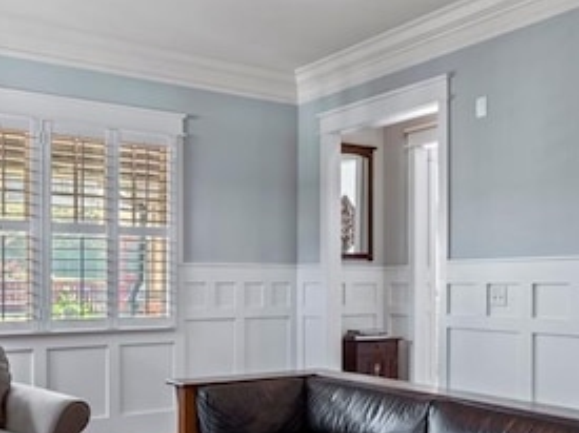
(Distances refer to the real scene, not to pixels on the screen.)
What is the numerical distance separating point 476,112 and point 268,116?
1.91m

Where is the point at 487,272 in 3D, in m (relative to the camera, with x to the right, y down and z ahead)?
(1.17, 0.34, 4.40)

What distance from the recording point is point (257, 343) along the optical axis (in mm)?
5745

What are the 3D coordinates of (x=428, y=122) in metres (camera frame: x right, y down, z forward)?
(1.24, -0.82, 6.75)

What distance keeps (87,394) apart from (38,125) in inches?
72.5

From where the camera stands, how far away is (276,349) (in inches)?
230

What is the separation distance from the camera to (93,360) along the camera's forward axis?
494 cm

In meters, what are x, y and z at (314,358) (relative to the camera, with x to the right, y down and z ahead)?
(0.20, 1.13, 5.72)

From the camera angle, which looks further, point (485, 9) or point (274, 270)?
point (274, 270)

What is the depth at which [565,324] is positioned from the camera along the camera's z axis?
12.9ft

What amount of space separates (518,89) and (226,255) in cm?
245

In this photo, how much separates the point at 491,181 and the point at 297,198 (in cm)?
195

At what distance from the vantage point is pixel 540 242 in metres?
4.13

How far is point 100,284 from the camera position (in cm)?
503

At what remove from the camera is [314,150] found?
19.4 ft

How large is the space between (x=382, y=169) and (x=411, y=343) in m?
1.64

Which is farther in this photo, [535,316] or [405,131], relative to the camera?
[405,131]

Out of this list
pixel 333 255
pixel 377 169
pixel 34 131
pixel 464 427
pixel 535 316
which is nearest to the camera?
pixel 464 427

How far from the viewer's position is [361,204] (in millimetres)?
6865

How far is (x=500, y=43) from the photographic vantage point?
14.7 ft

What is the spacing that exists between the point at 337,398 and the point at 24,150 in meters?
2.74

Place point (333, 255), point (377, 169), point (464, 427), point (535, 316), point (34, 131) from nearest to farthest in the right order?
point (464, 427) < point (535, 316) < point (34, 131) < point (333, 255) < point (377, 169)

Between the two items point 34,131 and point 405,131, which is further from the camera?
point 405,131
